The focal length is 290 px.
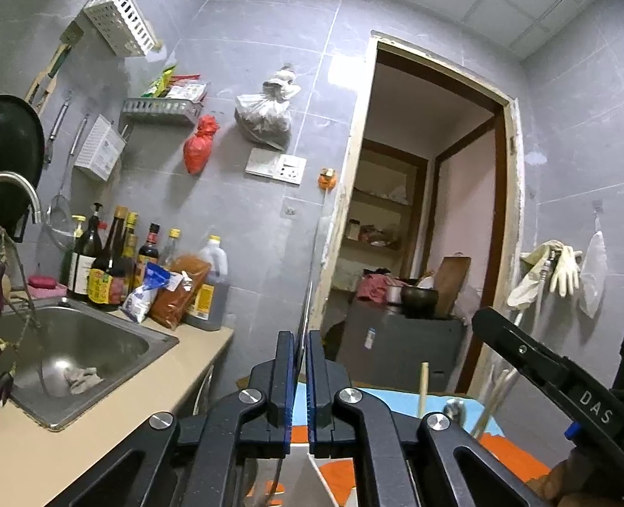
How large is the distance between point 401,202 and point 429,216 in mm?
271

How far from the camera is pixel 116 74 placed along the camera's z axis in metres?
0.59

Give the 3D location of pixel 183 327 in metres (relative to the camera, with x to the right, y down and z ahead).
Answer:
(-0.333, 0.191, 0.676)

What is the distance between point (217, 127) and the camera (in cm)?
80.4

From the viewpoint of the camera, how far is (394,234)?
2288mm

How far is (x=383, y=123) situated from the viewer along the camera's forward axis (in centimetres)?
219.7

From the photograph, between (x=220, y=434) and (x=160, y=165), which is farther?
(x=160, y=165)

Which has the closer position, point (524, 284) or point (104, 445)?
point (104, 445)

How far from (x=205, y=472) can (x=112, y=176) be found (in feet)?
3.15

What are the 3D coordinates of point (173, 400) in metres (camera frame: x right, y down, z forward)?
(-0.190, 0.203, 0.325)

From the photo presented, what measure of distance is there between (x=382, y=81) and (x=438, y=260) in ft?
4.29

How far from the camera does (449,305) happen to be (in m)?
1.41

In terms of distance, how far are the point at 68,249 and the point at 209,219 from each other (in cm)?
44.5

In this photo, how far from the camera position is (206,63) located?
33.12 inches

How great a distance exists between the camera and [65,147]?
503 mm

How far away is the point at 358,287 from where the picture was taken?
2023mm

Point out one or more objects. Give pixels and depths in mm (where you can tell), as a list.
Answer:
- sink (60,348): 450 mm
- tabletop (74,437)
- jug (212,288): 711 mm
- cloth (81,379): 426 mm
- doorway (425,213): 2156 mm
- thin metal utensil (311,288): 841 mm

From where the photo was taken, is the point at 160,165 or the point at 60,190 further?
the point at 160,165
